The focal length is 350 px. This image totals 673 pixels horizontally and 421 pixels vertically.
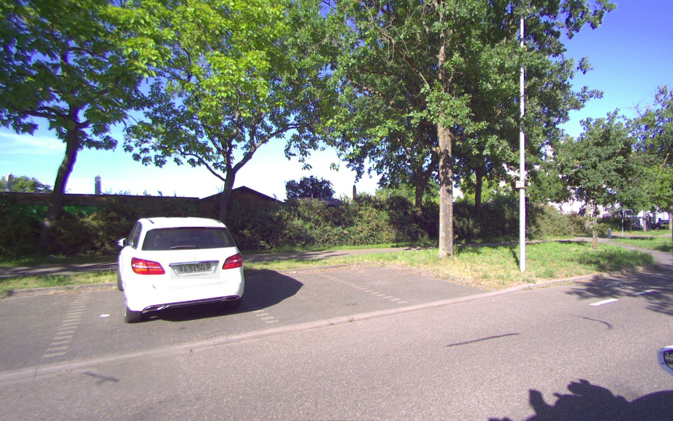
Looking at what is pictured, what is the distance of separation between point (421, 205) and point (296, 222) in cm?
924

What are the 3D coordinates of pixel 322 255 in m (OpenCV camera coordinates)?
(-0.49, 1.56, 12.45)

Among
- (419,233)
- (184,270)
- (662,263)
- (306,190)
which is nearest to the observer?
(184,270)

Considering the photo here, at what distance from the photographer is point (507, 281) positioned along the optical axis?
27.4ft

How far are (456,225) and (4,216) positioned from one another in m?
21.0

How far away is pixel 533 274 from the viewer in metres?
9.05

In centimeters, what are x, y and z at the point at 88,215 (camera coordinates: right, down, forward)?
(-872, 19, 1224)

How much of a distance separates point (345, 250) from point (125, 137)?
1112cm

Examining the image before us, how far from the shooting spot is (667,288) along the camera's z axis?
7.69 m

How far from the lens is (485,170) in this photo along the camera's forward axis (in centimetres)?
2414

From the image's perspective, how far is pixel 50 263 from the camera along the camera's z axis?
1013 cm

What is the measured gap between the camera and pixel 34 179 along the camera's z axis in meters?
34.6

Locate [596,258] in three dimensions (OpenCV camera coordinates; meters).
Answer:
(8.87, 1.57, 11.69)

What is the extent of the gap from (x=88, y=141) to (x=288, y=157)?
9779 millimetres

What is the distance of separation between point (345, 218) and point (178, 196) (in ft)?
25.7

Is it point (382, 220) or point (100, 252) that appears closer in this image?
point (100, 252)

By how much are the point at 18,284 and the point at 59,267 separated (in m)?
2.26

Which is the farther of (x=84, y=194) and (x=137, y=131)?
(x=137, y=131)

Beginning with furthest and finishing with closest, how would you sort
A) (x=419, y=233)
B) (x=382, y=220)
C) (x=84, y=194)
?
(x=419, y=233) > (x=382, y=220) > (x=84, y=194)

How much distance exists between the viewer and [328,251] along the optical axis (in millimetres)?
14172

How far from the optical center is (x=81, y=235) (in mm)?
11881

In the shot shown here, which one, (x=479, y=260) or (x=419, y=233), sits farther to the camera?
(x=419, y=233)

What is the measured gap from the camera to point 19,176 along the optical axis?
3383cm
